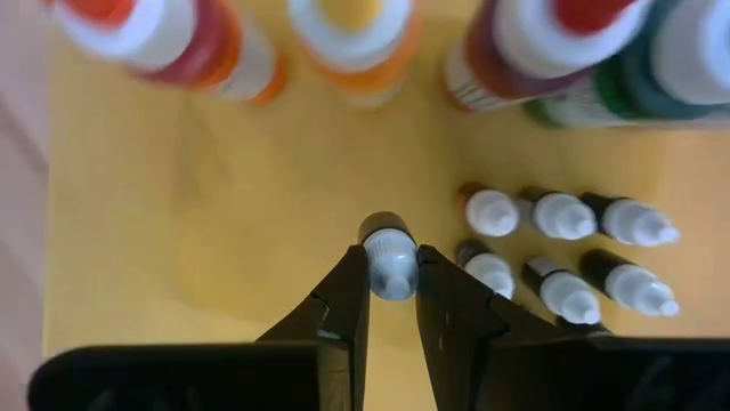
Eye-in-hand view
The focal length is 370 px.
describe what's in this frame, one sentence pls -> A black two-fingered gripper holds a small white-capped bottle above a yellowish wooden surface, with more small white-capped bottles to the right and larger colorful bottles along the top.
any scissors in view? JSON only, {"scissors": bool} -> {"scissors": false}
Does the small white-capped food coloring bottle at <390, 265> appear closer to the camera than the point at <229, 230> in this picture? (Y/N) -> Y
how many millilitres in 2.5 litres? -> 2500 mL
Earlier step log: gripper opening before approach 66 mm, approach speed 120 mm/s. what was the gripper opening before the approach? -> 66 mm
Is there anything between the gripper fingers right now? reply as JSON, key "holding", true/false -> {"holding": true}
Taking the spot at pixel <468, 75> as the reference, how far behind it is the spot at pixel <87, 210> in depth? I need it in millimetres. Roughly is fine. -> 72
